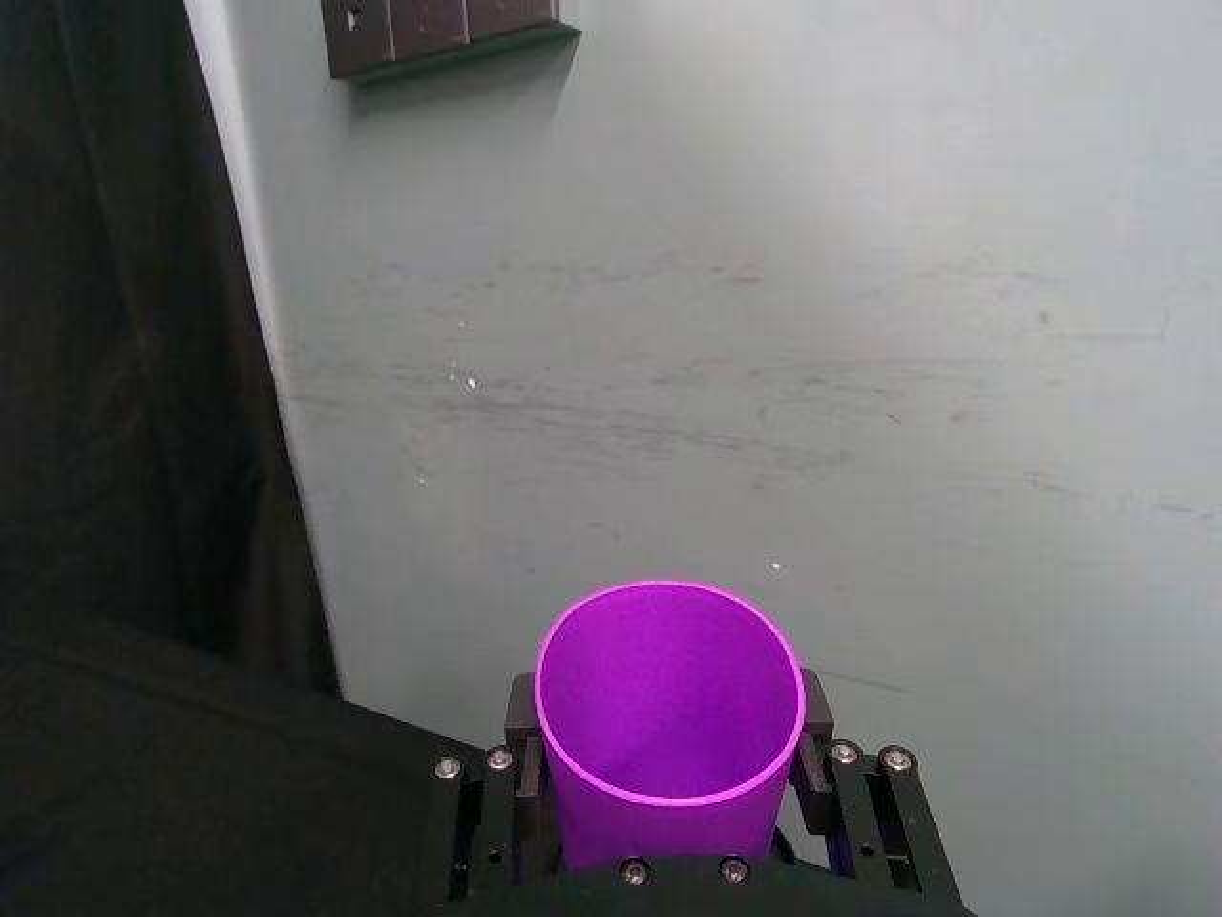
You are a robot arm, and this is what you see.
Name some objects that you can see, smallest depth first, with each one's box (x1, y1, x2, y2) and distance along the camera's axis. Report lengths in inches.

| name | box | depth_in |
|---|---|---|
| black cloth | [0, 613, 477, 917] | 18.2 |
| black cloth | [0, 0, 336, 690] | 31.6 |

